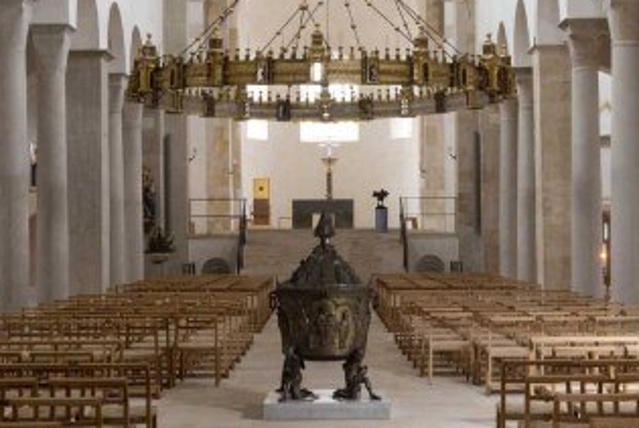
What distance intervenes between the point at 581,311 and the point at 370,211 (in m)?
32.3

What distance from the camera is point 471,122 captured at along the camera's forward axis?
35617 mm

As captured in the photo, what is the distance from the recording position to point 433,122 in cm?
4139

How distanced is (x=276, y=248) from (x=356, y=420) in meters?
24.0

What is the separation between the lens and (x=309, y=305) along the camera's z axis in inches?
461

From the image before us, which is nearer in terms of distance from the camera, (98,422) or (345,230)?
(98,422)

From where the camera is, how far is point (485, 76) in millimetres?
18943

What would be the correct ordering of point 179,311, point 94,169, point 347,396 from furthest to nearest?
point 94,169
point 179,311
point 347,396

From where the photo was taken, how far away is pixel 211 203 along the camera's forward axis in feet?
134

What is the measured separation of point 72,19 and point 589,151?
29.5 ft

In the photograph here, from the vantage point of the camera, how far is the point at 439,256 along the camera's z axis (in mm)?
35156

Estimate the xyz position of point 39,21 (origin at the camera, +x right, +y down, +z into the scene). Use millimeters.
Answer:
(-4662, -3201, 22183)

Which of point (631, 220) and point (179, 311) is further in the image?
point (631, 220)

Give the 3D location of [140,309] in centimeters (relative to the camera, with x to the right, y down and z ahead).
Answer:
(-227, 121, 1676)

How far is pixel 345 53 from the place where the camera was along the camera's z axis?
1774 inches

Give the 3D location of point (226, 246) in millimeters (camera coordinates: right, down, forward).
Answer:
(-2500, 872, 35459)

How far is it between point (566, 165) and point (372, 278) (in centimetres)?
793

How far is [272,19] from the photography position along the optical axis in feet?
154

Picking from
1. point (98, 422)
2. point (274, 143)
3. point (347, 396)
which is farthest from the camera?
point (274, 143)

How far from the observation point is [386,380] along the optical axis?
15.5 m

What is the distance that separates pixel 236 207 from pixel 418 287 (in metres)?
19.6

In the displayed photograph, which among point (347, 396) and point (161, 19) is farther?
point (161, 19)

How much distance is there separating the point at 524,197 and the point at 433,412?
16.2 meters
